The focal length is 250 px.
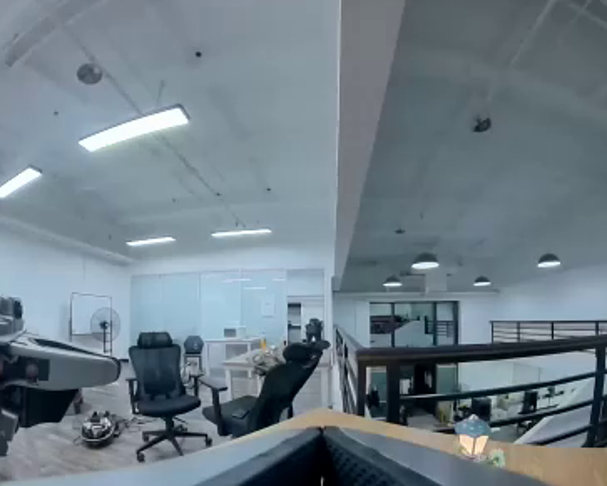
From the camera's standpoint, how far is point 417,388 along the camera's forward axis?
266.95 inches

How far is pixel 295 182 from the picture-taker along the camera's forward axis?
4.539 meters

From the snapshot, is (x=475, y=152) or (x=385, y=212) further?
(x=385, y=212)

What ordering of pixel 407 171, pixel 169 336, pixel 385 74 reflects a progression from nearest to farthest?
pixel 385 74 < pixel 169 336 < pixel 407 171

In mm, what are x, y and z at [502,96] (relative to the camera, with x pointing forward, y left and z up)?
(2288, -2151, 1803)

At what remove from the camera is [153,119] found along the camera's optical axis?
2.024 m

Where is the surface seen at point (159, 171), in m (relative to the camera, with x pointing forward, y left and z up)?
(4.043, 2.375, 1.262)

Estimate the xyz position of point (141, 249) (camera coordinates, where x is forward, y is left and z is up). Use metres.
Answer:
(6.086, 4.171, -0.022)

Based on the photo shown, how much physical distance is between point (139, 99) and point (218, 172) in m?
1.773

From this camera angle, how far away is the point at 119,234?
5.676 m

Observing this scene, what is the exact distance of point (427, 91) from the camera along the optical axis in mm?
2501

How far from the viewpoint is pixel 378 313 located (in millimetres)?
6279

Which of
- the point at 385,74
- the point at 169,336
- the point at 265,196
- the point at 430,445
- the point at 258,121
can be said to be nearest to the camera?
the point at 430,445

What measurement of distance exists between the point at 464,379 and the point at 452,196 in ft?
19.074

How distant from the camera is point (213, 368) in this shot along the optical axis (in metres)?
4.655

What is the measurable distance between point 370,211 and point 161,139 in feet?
12.947

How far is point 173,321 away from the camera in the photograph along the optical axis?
5.355 metres

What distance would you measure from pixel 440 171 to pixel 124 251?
6.958 m

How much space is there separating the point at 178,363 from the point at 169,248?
14.757 ft

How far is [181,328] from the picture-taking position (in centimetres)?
525.5

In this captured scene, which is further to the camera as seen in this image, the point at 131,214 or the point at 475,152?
the point at 131,214

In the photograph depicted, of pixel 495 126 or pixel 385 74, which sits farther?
pixel 495 126

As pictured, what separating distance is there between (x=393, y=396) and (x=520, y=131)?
376.8cm
